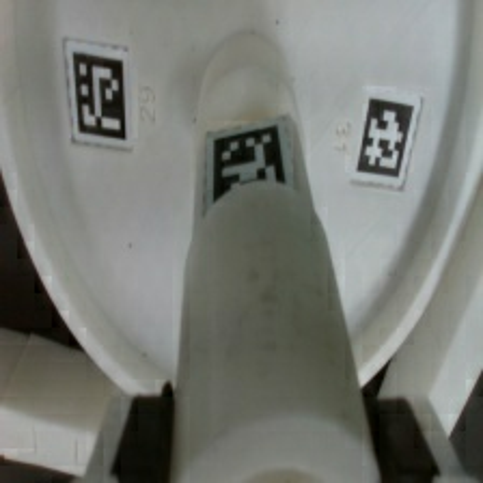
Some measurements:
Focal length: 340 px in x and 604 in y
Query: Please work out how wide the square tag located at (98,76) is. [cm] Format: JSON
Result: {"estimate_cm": 2.5}
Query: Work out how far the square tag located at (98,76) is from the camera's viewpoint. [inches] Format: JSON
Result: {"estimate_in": 5.5}
